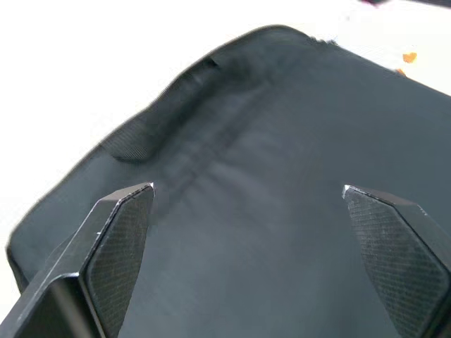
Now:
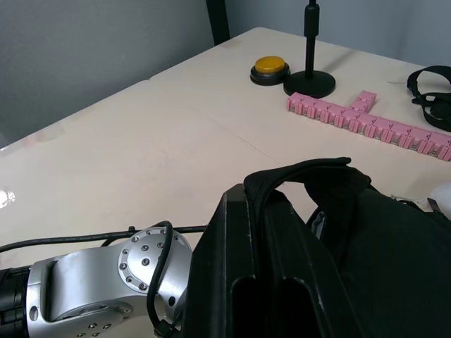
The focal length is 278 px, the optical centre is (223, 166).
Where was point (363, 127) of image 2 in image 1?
out of view
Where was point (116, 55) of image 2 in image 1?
out of view
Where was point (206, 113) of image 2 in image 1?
out of view
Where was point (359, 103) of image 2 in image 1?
out of view
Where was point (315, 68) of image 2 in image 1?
out of view
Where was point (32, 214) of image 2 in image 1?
out of view
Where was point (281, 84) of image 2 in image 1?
out of view
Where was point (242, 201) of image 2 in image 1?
on the gripper
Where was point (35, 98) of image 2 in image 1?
out of view
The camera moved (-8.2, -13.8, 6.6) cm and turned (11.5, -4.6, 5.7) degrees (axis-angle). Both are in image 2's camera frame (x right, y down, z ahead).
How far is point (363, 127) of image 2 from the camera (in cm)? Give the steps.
Match in image 1: out of view, so can't triangulate
Estimated depth ≈ 41.7 cm
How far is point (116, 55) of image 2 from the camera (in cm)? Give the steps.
Match in image 1: out of view, so can't triangulate
Estimated depth ≈ 66.7 cm
